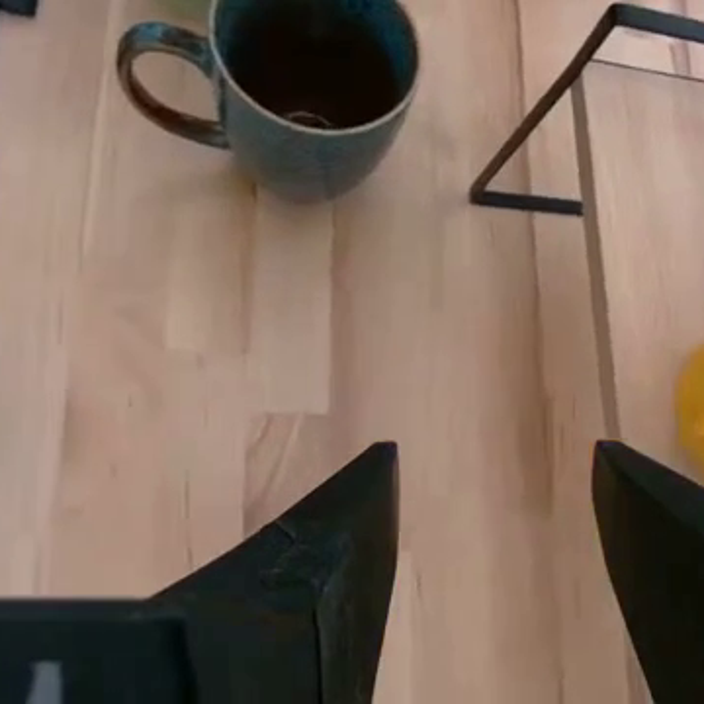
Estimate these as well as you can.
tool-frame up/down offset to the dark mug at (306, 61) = up by 8.4 cm
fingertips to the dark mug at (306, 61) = 31.9 cm
